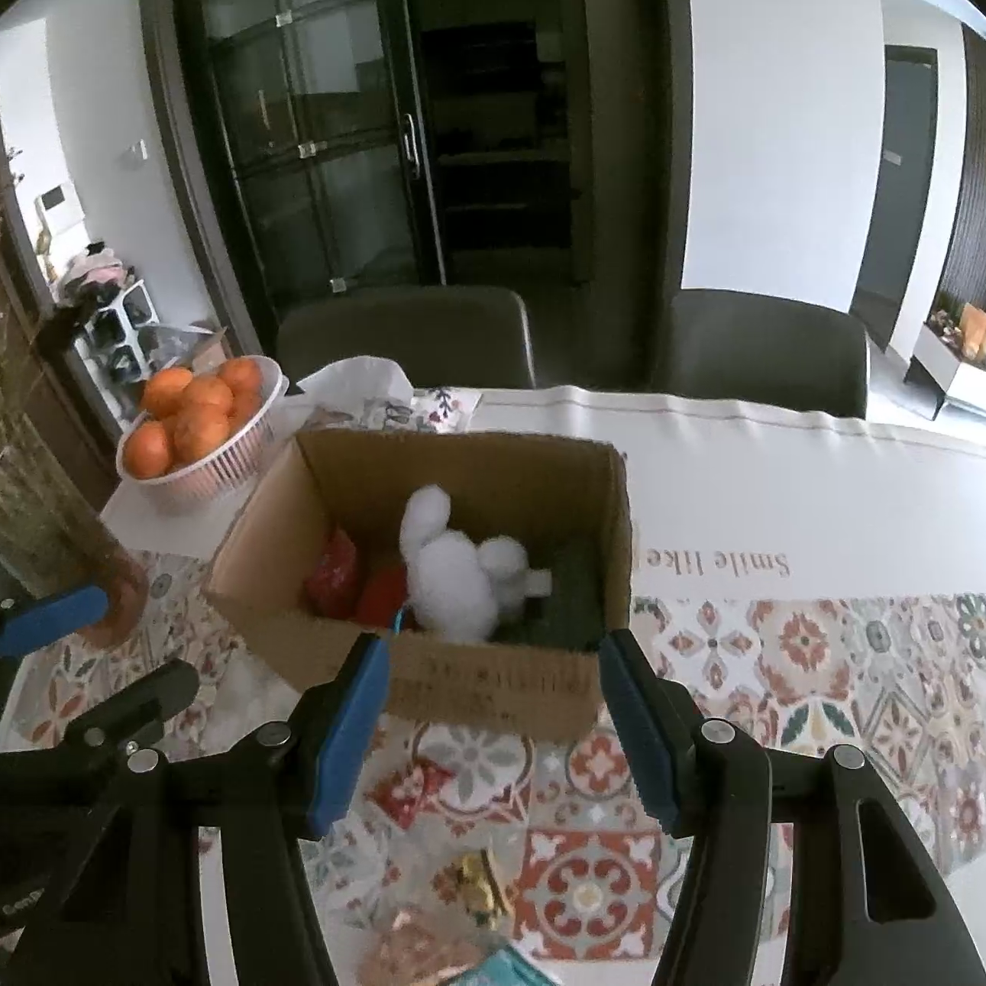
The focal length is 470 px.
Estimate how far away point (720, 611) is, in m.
0.363
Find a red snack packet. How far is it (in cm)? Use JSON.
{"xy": [334, 587], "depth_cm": 35.2}
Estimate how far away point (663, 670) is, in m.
0.336
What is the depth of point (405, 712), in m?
0.311
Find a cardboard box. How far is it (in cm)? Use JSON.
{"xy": [542, 491], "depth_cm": 31.9}
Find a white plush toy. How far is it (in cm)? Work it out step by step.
Location: (466, 587)
Edge pixels: (399, 534), (518, 617)
Apparent size = √((518 − 399)² + (617 − 534)²) = 145 px
Actual size ≈ 10.2 cm
Depth = focal length × actual size / apparent size = 470 × 10.2 / 145 = 33.1 cm
